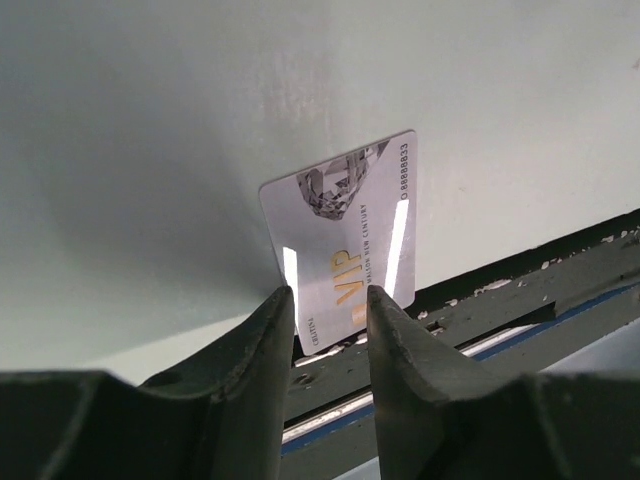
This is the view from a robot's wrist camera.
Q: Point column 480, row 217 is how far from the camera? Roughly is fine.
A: About 0.18 m
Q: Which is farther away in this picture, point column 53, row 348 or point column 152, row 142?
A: Point column 53, row 348
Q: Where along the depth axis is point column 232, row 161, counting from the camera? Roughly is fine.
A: About 0.11 m
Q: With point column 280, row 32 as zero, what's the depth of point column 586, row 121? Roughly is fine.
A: About 0.07 m
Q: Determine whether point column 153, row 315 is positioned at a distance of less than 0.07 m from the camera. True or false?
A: False
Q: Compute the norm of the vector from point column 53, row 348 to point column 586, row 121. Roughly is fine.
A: About 0.21 m
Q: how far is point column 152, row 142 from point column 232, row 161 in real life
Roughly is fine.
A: About 0.02 m
